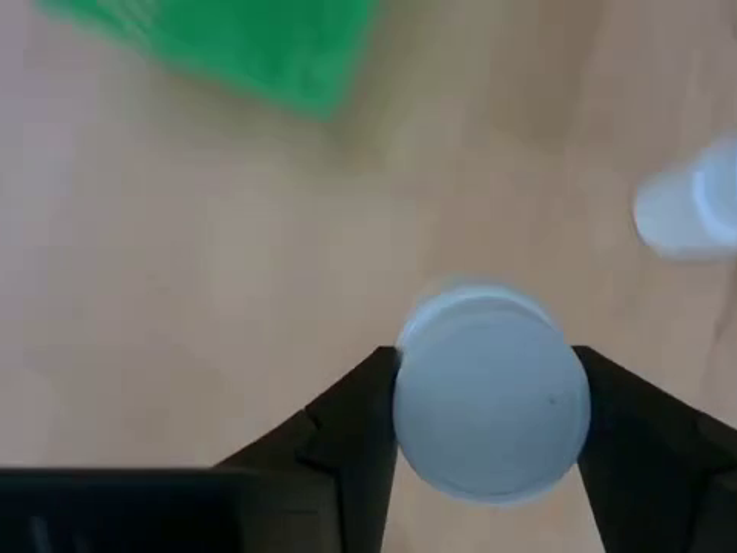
Comparing how far pixel column 668, row 427 and pixel column 277, row 383 are from the camera, the farther is pixel column 277, row 383.
Measured from the camera, pixel column 22, row 134 is 9.7 inches away.
Pixel column 80, row 178 is at a depth of 9.6 inches.
From the viewpoint of this photo, pixel column 79, row 332 is 9.4 inches away.
Pixel column 544, row 515 sits 8.6 inches from the camera.
The distance between the lens and pixel column 685, row 456 is 2.2 inches.
Pixel column 79, row 332 and pixel column 80, row 178 sit about 2.8 inches from each other.
